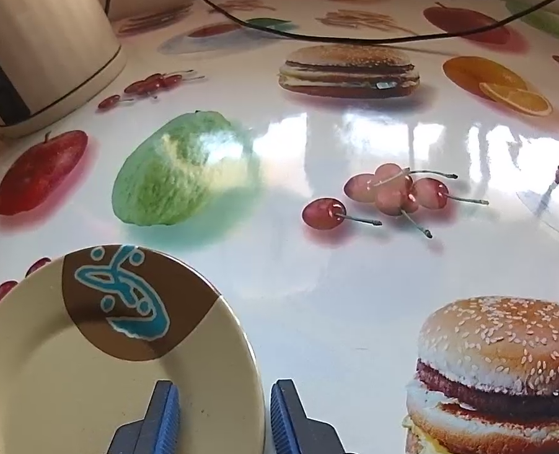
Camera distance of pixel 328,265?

I'd say 6.0 in.

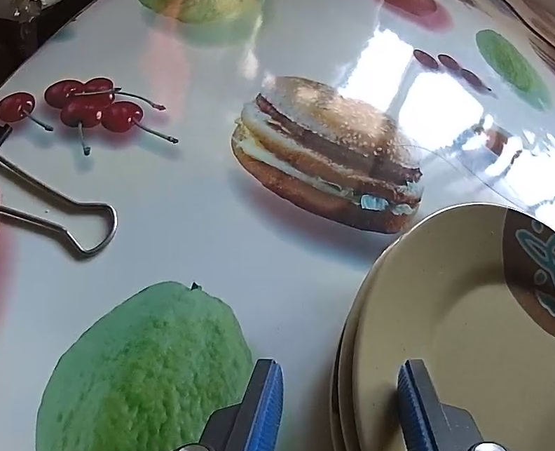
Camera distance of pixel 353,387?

I'd say 4.2 in.

